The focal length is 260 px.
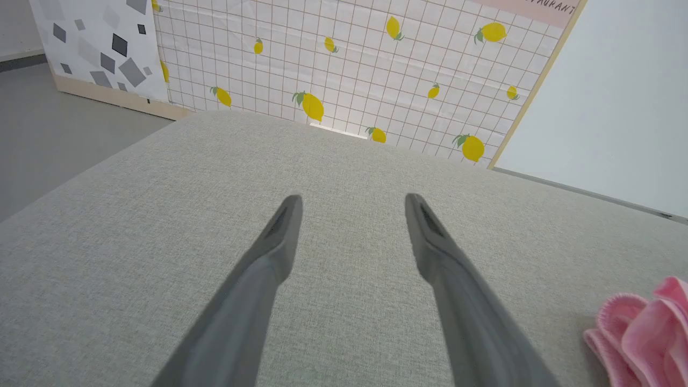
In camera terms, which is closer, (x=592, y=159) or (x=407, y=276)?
(x=407, y=276)

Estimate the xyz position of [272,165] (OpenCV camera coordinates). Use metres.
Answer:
(-0.084, -0.022, 0.316)

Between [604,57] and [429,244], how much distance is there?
122.6 cm

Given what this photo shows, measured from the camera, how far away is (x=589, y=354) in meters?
0.19

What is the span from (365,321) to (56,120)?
1.34 metres

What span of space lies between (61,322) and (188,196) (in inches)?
5.04

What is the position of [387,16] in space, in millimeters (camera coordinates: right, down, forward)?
(128, -475, 741)

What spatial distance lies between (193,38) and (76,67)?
559 mm

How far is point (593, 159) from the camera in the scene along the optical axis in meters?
1.03

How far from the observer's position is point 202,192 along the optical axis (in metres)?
0.26

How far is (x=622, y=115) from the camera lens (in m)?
0.92

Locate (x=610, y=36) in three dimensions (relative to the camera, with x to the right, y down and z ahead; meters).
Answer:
(0.876, -0.476, 0.799)

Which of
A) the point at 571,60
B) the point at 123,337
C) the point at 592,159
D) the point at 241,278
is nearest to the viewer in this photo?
the point at 241,278

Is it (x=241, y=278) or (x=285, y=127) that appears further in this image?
(x=285, y=127)

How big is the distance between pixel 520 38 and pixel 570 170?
67.6 cm

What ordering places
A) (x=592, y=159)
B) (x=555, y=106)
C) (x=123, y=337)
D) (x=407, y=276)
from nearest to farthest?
(x=123, y=337) → (x=407, y=276) → (x=555, y=106) → (x=592, y=159)

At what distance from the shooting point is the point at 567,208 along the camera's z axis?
372 mm

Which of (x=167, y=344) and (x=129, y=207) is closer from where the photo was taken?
(x=167, y=344)

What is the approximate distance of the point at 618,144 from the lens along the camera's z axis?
3.221 ft

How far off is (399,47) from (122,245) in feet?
2.67

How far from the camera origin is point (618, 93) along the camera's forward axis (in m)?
0.88

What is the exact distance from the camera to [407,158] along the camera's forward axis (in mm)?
404

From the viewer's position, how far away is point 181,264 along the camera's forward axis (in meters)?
0.20
